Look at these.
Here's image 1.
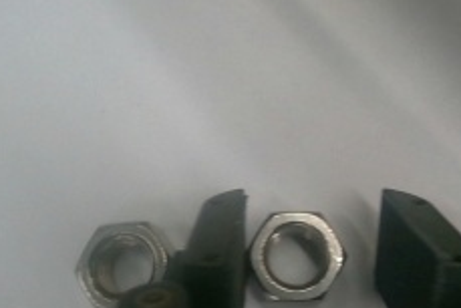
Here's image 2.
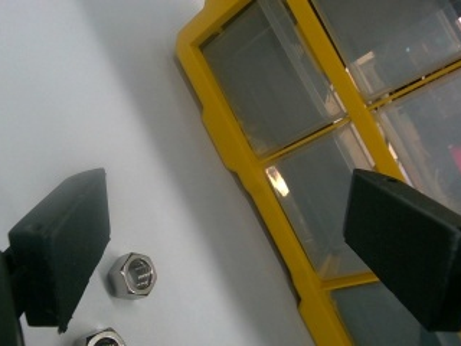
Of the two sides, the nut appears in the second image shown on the left.
